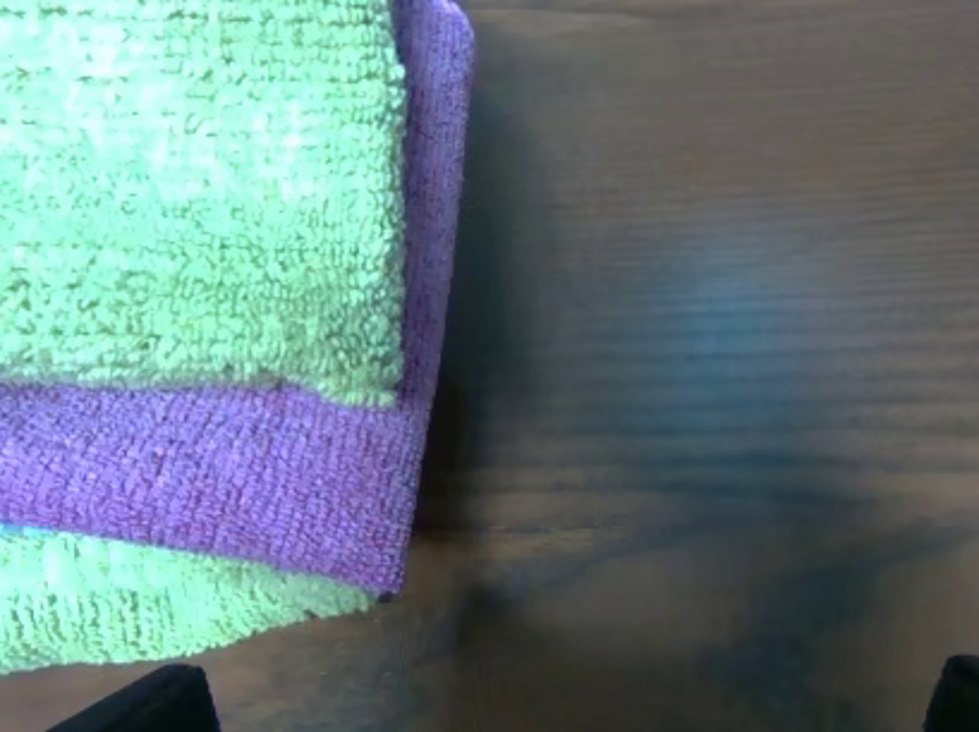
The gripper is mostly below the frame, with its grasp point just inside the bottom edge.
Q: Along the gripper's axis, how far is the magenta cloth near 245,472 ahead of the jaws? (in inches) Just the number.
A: 1.7
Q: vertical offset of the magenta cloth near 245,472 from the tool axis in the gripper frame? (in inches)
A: up by 0.3
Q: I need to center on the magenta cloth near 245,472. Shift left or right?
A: left
